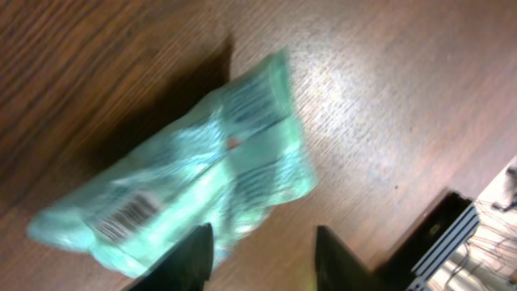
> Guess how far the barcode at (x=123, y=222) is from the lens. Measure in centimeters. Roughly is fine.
About 11 centimeters.
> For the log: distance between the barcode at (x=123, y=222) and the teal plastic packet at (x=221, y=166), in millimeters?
About 48 millimeters.
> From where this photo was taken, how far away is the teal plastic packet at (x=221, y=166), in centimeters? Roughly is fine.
About 13 centimeters.
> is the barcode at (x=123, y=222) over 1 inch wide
No.
